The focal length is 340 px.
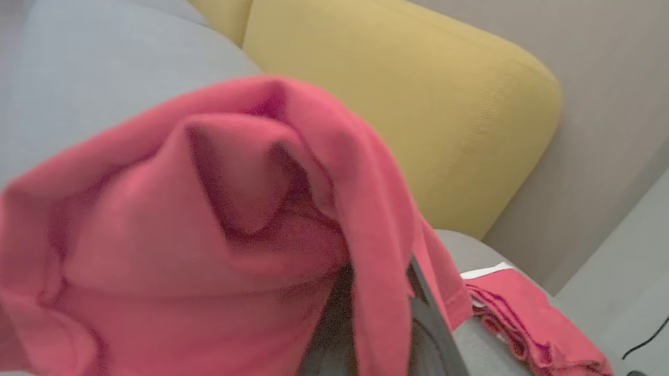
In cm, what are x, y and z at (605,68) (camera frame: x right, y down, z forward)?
(56.6, -25.5, 67.0)

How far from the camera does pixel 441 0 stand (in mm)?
1052

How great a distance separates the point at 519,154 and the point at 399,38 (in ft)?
1.164

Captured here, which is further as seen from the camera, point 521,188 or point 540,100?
point 521,188

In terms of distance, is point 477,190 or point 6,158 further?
point 477,190

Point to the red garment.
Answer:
(211,254)

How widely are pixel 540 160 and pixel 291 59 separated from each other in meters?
0.757

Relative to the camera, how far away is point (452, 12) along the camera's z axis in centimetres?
101.8

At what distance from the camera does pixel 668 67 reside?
0.579 meters

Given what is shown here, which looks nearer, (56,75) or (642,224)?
(56,75)

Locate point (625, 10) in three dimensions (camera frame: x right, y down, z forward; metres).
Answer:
(0.589, -0.368, 0.648)

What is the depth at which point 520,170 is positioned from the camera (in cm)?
71.0

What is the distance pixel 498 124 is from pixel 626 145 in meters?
0.297

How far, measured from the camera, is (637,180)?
0.614 metres

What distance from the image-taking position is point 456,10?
1.005m

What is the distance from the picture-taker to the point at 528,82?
596 mm

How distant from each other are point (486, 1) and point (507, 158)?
1.703 ft

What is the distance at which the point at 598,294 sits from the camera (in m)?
0.701
